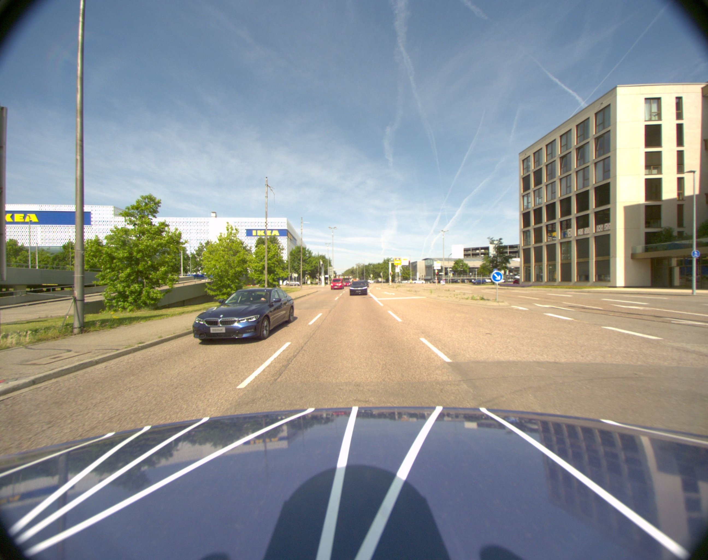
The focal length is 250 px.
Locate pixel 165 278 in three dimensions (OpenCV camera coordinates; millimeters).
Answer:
(-10942, -246, 14321)

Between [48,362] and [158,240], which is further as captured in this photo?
[158,240]

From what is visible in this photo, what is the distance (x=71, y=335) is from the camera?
7.27 m

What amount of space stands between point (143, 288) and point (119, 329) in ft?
25.0

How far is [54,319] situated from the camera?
12.6 m

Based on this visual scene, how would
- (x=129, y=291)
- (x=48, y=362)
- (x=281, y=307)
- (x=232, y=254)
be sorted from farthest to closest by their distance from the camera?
(x=232, y=254), (x=129, y=291), (x=281, y=307), (x=48, y=362)

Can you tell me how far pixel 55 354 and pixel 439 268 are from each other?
64264 mm

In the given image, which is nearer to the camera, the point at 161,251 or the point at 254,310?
the point at 254,310

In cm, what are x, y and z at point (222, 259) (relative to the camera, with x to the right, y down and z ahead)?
(-1285, -226, 2407)

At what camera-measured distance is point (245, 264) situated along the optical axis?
2614cm

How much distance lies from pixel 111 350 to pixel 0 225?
3.86 metres

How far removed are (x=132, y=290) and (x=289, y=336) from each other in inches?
455

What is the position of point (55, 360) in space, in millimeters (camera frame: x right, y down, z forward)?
(-6552, 1704, 5439)

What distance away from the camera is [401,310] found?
14.3m

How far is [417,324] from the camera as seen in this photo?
9.63 m

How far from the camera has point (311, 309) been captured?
1515cm

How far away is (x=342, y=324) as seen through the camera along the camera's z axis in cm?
930

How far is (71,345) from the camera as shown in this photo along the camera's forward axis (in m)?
6.71

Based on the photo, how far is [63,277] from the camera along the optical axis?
22.4 metres

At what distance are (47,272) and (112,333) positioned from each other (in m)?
22.6

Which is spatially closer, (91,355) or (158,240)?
(91,355)

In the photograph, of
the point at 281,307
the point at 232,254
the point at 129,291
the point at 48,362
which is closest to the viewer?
the point at 48,362

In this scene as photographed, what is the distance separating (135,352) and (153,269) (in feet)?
38.0
